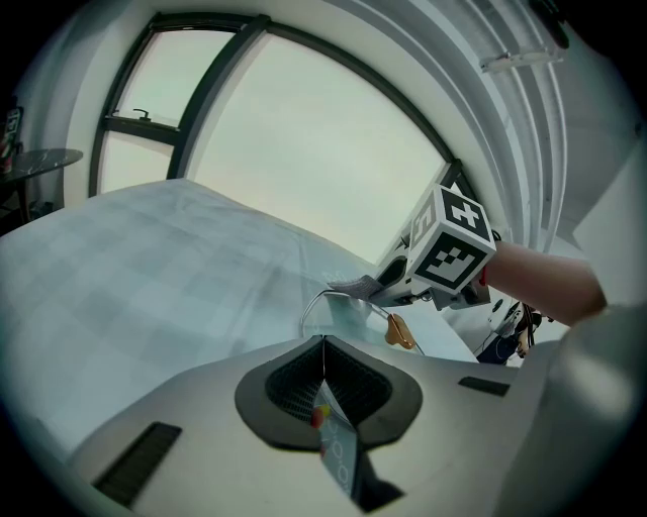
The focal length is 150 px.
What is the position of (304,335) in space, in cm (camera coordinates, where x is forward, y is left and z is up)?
(20.7, 2.7, -10.9)

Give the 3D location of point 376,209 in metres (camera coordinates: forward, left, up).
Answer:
(1.051, -0.390, 0.377)

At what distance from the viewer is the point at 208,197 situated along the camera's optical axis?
441 millimetres

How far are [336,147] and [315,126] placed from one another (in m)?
0.176

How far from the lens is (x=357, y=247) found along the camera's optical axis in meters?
1.181

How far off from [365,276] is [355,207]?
886 mm

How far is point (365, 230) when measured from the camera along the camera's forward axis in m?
1.118

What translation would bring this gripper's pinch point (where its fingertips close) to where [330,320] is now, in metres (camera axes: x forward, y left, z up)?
(0.156, -0.004, -0.055)

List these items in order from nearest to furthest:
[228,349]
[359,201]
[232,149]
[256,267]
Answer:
[228,349], [256,267], [232,149], [359,201]

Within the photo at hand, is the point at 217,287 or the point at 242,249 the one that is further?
the point at 242,249

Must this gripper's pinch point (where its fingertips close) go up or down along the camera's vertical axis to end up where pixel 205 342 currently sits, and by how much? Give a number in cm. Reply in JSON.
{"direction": "down", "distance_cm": 3.4}

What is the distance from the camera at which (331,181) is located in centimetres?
90.3

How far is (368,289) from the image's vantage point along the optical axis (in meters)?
0.249

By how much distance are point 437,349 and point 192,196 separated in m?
0.899

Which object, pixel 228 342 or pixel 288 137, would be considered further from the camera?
pixel 288 137

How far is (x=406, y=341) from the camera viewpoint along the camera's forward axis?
0.199 metres

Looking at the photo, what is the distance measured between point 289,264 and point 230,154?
855 mm

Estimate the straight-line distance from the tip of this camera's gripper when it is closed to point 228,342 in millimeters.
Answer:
124

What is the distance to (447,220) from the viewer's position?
10.0 cm

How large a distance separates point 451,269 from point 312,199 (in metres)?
0.936

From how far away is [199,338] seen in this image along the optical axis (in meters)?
0.126

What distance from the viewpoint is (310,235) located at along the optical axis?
0.661 metres

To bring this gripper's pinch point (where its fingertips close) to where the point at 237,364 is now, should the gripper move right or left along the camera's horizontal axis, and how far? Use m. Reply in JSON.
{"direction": "left", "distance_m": 0.052}

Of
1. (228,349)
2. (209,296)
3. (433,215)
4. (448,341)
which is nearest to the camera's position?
(433,215)

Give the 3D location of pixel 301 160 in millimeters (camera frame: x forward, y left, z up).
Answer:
(809, 128, 603)

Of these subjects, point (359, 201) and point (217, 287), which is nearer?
point (217, 287)

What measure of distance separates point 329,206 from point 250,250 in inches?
30.41
